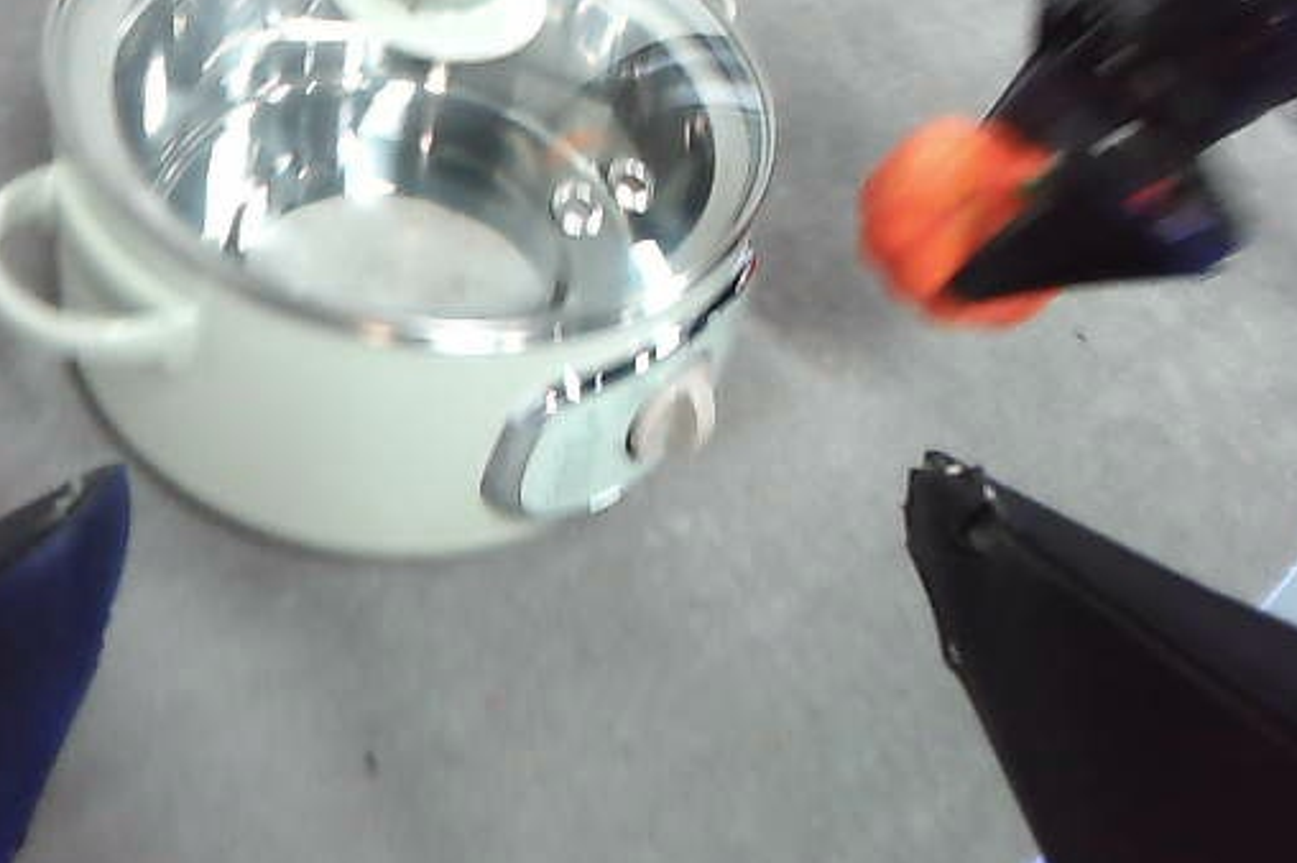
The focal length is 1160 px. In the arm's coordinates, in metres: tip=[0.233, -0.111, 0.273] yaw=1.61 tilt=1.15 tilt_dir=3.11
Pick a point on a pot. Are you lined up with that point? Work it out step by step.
Pot: at (330, 389)
Going straight down, the gripper lands: below the picture
Offset right in the picture ≈ -0.032 m
Offset up in the picture ≈ 0.127 m
Picture right, in the arm's axes = (cos(yaw), sin(yaw)) = (cos(1.61), sin(1.61)) = (-0.039, 0.999)
Picture up, in the arm's axes = (-sin(yaw), cos(yaw)) = (-0.999, -0.039)
Move = offset right * picture right + offset up * picture up = -0.032 * (-0.039, 0.999) + 0.127 * (-0.999, -0.039) = (-0.126, -0.037) m
Goal = tip + move = (0.233, -0.111) + (-0.126, -0.037) = (0.107, -0.148) m
Distance to move = sqrt((-0.126)^2 + (-0.037)^2) = 0.131 m
Lined up (within 0.02 m)? 0.131 >= 0.02, so no
